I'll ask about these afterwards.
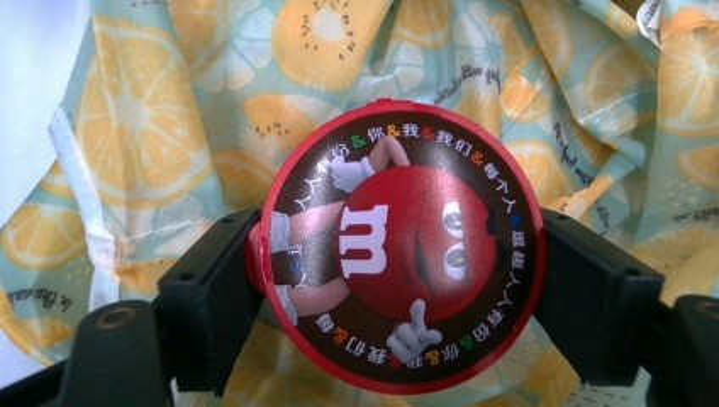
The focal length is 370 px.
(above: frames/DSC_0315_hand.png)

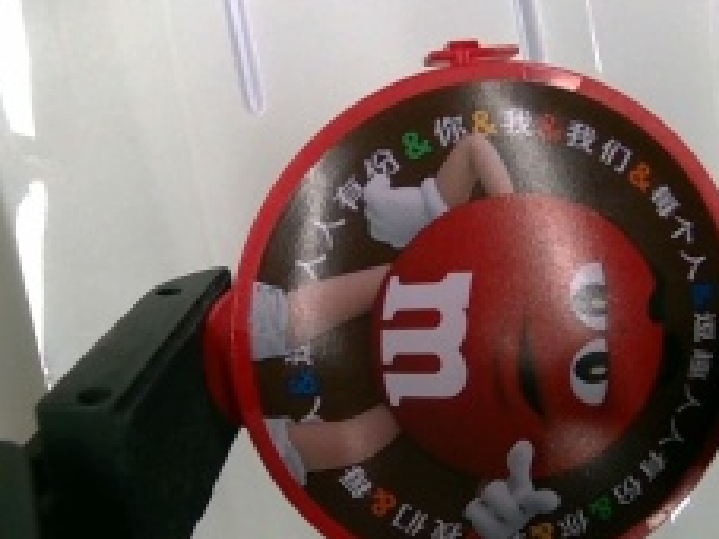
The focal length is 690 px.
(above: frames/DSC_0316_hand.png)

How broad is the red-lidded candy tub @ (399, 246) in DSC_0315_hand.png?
Looks like 6.5 centimeters.
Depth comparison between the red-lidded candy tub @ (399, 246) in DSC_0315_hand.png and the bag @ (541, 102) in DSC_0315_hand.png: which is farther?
The bag, by depth.
